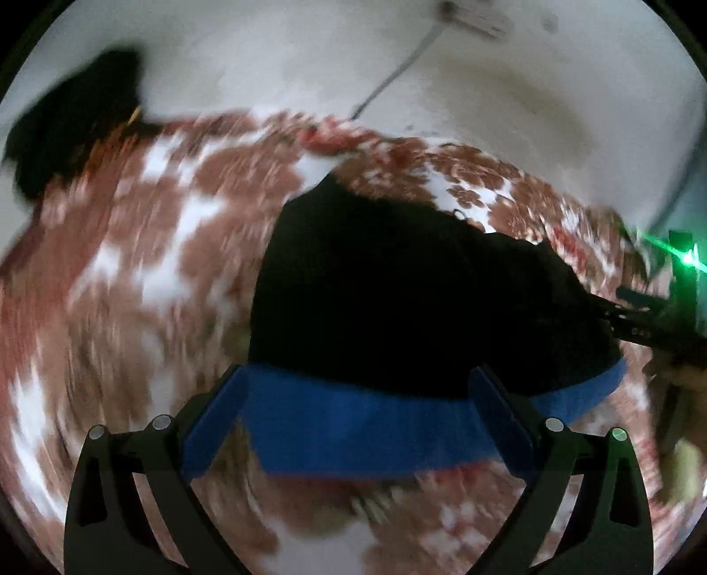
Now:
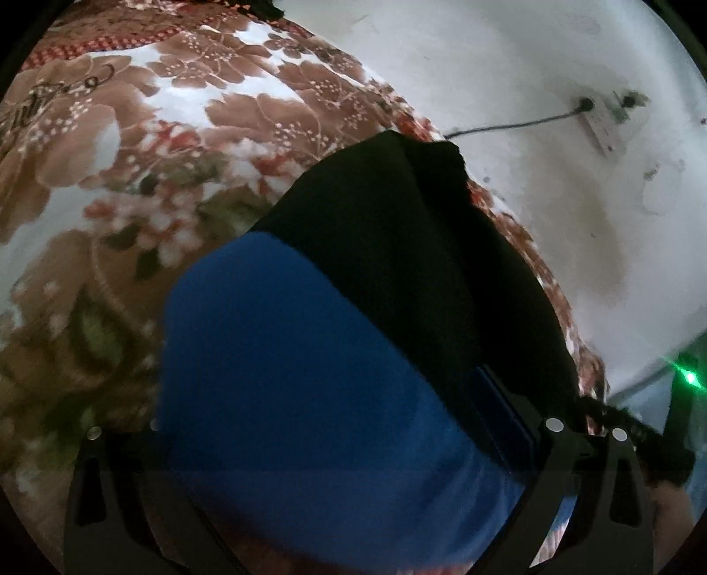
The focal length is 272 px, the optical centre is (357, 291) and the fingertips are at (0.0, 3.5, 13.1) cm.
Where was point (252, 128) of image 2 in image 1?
[209, 269]
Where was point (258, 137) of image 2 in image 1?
[216, 272]
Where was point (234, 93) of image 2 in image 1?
[181, 247]
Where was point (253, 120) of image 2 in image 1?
[206, 260]
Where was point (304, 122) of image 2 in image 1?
[237, 223]
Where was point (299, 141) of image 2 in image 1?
[242, 247]
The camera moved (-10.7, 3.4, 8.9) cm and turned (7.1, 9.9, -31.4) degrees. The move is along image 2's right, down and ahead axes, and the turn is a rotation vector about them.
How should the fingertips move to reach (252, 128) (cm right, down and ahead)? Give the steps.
Match in image 1: (209, 269)
Lens distortion: too large to triangulate
Depth ≈ 17.6 cm
Right of the camera ≈ -8.3 cm
Down from the camera ≈ -12.9 cm
Offset = (right, down, depth) - fingertips = (-8.3, -12.9, 17.6) - (0.0, 3.5, 13.1) = (-8.3, -16.4, 4.5) cm
Between the fingers? no
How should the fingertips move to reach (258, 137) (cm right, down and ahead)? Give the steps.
Match in image 1: (216, 272)
Lens distortion: too large to triangulate
Depth ≈ 17.5 cm
Right of the camera ≈ -7.7 cm
Down from the camera ≈ -11.9 cm
Offset = (right, down, depth) - fingertips = (-7.7, -11.9, 17.5) - (0.0, 3.5, 13.1) = (-7.7, -15.4, 4.4) cm
Between the fingers? no
